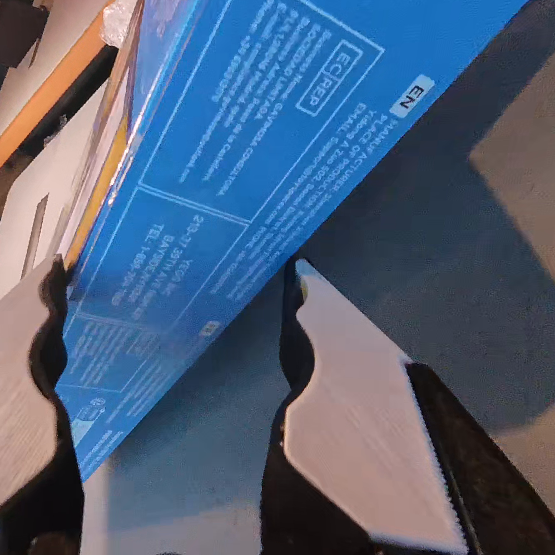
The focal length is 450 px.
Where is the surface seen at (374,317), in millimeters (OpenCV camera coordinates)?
(44, 21, 234)

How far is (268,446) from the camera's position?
0.747 ft

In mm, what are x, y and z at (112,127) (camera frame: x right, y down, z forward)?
(-55, -49, 143)

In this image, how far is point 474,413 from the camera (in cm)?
19.2

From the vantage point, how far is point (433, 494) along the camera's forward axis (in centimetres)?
7.2

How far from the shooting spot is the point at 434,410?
8.8cm

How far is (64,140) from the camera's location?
0.651m

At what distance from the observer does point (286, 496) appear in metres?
0.073

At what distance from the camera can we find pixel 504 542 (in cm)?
6.7

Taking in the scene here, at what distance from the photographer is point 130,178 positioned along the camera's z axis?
0.106m

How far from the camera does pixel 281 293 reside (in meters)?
0.274
